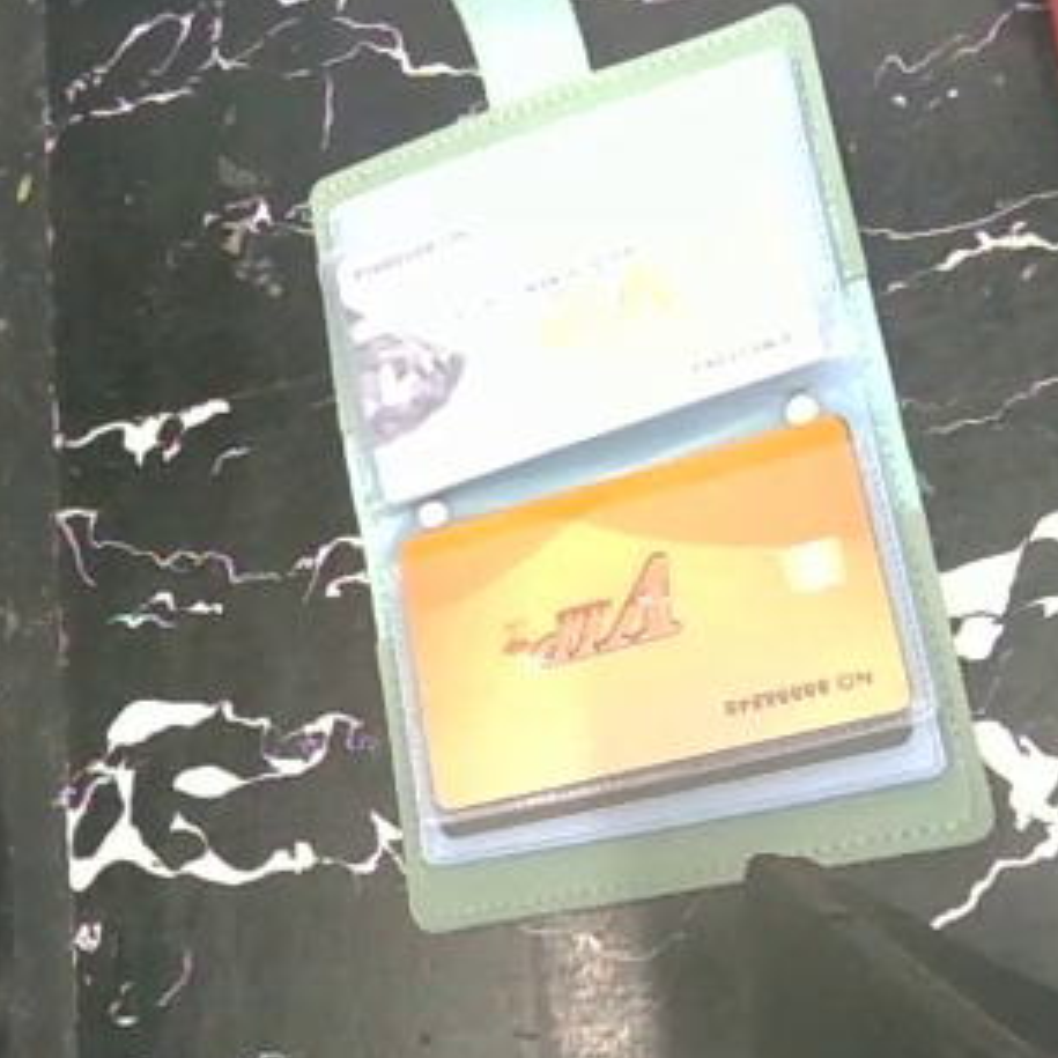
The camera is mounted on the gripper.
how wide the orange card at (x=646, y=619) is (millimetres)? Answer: About 56 millimetres
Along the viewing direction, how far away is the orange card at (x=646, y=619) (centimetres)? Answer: About 27.1 centimetres
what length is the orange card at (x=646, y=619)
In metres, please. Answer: About 0.087 metres
